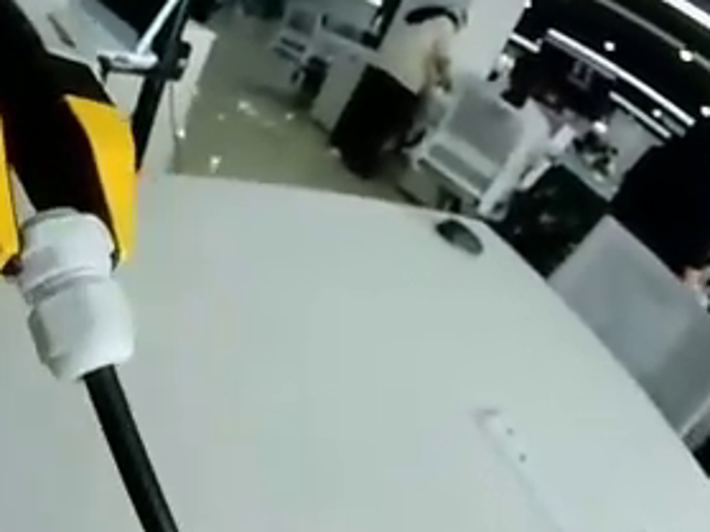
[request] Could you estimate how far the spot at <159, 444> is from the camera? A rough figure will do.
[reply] 32 centimeters
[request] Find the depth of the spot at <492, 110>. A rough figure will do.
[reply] 269 centimeters
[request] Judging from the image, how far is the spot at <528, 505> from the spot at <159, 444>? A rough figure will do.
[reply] 36 centimeters
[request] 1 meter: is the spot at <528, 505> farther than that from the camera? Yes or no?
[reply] no
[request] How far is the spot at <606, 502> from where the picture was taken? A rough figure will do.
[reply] 56 centimeters
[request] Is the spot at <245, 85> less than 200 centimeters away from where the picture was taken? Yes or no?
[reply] no
